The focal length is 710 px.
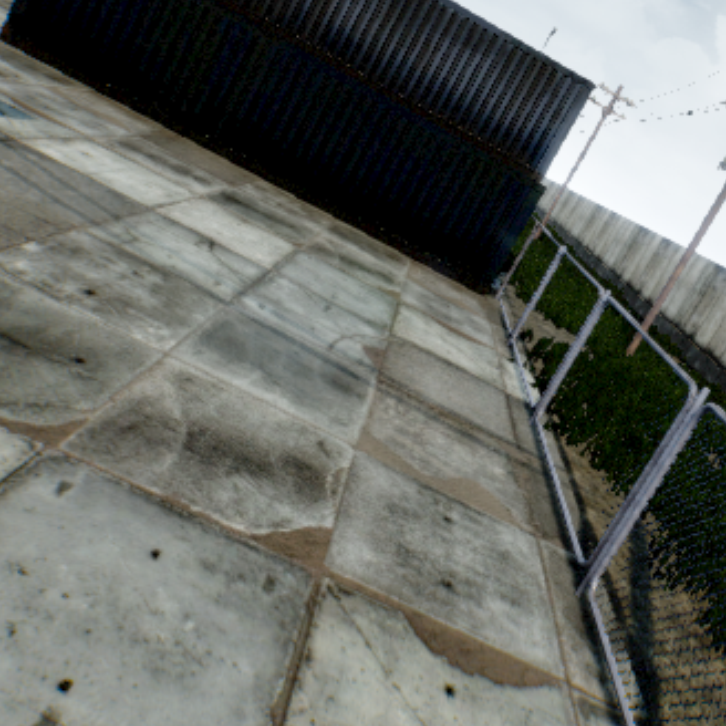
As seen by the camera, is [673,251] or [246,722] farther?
[673,251]

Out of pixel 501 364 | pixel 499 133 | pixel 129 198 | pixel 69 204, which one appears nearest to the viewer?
pixel 69 204

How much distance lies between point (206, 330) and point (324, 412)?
1568 mm

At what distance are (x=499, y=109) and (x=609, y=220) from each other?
26691 millimetres

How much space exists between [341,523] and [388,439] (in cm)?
180

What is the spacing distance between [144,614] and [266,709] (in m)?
0.84

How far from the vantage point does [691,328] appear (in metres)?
25.0

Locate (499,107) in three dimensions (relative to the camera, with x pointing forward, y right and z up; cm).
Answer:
(1760, 359, 676)

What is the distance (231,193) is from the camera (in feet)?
45.2

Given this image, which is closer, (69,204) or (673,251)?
(69,204)

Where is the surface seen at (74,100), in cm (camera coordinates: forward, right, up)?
(1436, -557, 523)

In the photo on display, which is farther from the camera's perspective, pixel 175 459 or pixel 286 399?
pixel 286 399

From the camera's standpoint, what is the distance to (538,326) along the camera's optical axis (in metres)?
17.8

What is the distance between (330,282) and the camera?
38.3 ft

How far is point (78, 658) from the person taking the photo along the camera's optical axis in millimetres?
3959

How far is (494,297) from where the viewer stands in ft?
56.4

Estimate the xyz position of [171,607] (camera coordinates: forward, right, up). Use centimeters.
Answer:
(447, -102, -132)

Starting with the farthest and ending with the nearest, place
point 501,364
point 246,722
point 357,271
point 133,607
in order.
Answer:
point 357,271 → point 501,364 → point 133,607 → point 246,722

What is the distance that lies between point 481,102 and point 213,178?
758 centimetres

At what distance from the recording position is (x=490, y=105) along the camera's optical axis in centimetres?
1762

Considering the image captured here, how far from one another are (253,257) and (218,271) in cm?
131

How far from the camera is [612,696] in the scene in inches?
218

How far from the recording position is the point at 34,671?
12.5ft
